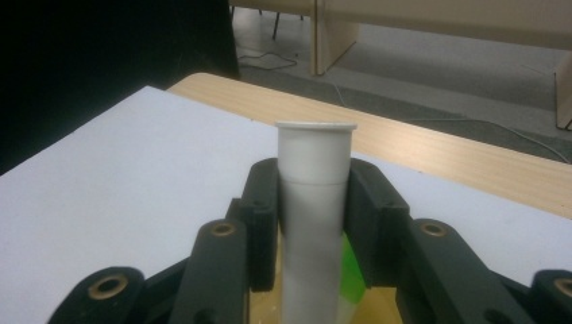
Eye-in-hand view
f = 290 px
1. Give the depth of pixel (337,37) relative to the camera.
Pixel (337,37) is at a depth of 70.9 in.
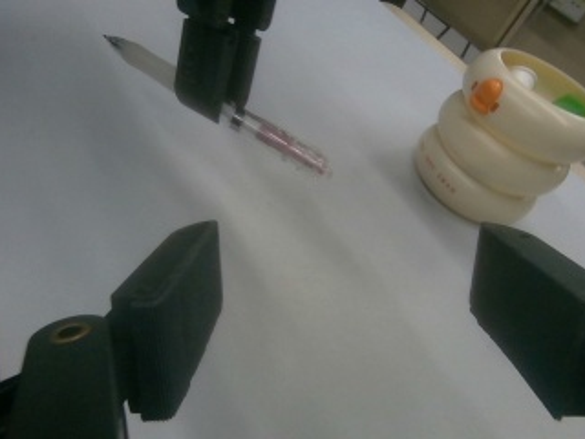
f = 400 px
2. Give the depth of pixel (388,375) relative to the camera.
Pixel (388,375) is at a depth of 7.7 in.
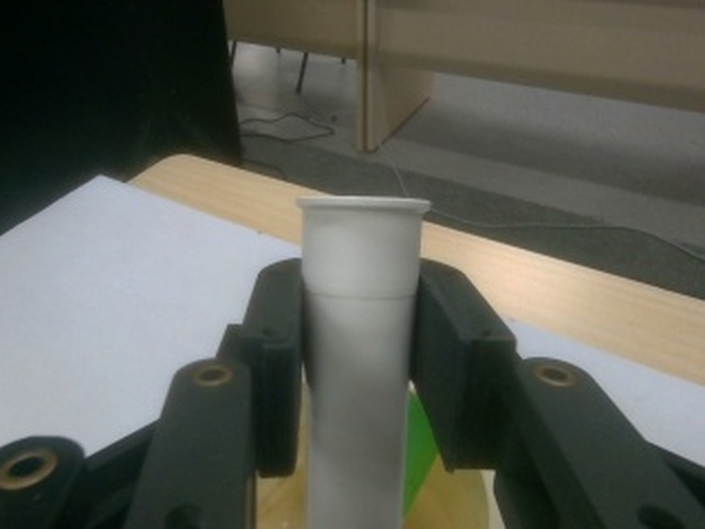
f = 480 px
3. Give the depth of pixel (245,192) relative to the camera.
Pixel (245,192) is at a depth of 18.1 in.
